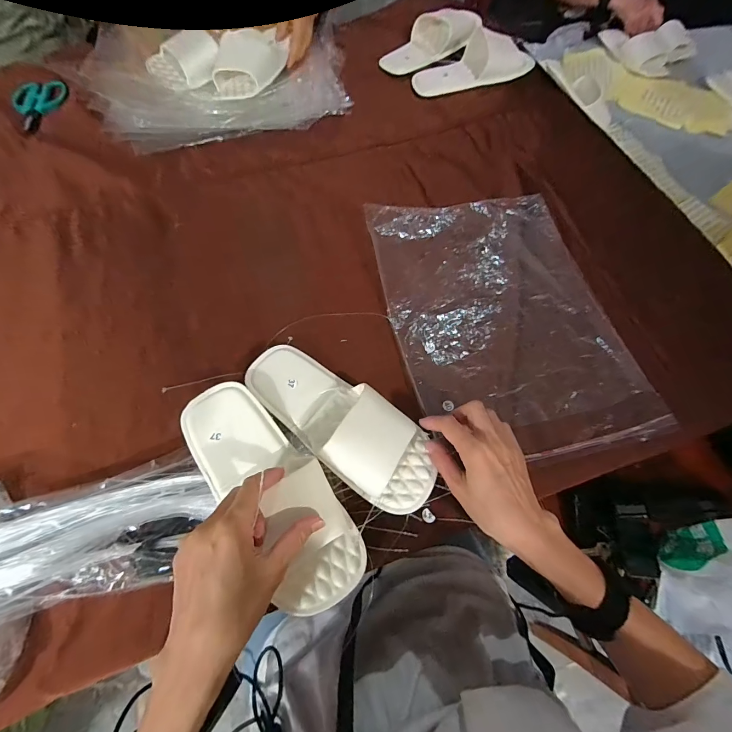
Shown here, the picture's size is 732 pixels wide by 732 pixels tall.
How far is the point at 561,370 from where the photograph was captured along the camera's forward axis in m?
0.439

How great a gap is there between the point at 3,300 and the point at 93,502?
0.311m

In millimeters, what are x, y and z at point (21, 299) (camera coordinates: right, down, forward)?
(-440, -85, 439)

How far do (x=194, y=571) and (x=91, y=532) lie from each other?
0.544ft

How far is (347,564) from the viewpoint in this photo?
12.56 inches

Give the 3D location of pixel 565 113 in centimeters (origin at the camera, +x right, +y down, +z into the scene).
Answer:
(39.5, -49.9, 68.0)

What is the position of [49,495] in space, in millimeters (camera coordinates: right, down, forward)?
(-326, 133, 354)

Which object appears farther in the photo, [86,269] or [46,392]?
[86,269]

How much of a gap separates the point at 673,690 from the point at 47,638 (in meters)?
0.530

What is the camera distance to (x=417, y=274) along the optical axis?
0.480m

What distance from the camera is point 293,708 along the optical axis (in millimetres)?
397

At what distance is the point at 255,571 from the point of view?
0.244 metres

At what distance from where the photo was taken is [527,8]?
113.2 centimetres

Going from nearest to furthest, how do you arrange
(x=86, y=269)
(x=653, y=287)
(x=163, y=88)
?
(x=86, y=269) → (x=163, y=88) → (x=653, y=287)

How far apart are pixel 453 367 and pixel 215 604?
1.049ft

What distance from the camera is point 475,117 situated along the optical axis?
0.632 m

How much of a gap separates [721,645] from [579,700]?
57.3 centimetres

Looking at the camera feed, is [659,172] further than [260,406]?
Yes

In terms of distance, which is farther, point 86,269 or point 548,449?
point 86,269

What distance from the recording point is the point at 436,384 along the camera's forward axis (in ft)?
1.369

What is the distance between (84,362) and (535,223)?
64.4 centimetres

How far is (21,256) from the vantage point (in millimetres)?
462

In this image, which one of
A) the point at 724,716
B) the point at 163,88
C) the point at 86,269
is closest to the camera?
the point at 724,716
